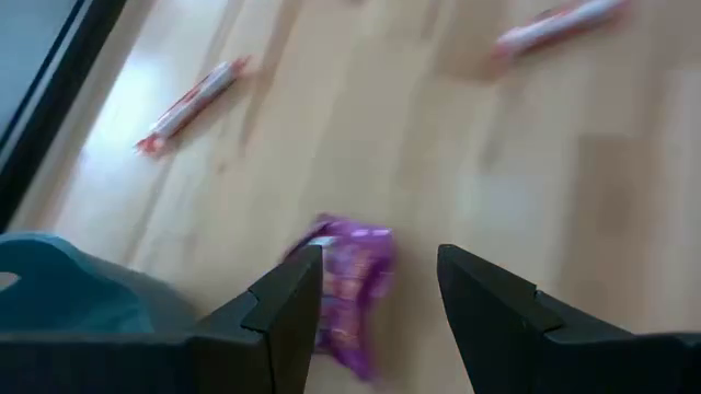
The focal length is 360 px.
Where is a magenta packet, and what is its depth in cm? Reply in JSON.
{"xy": [349, 290], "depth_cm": 16.5}
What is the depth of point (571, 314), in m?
0.06
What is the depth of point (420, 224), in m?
0.19
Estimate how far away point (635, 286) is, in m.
0.16
